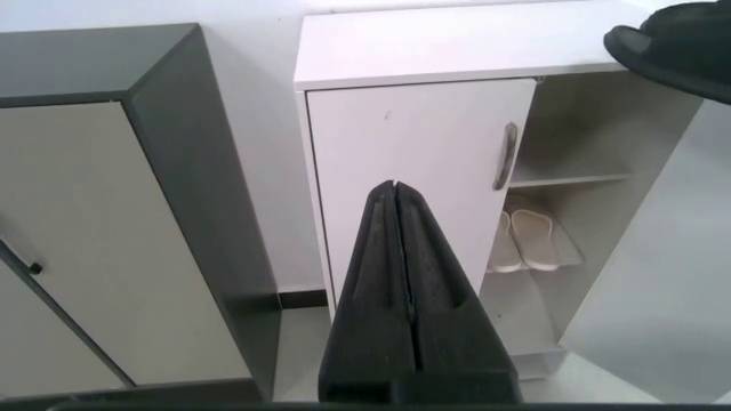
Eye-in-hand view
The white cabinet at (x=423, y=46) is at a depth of 45.8 cm.
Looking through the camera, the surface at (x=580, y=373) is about 90.9 cm away.
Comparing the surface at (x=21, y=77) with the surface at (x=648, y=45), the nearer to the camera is the surface at (x=648, y=45).
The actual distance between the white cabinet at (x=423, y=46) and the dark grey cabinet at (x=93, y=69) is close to 40.4 cm.
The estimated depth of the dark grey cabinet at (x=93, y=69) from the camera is 44.6 cm.
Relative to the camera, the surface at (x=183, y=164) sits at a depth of 51.1 cm.
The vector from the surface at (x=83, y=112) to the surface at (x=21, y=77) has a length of 11.3 cm.
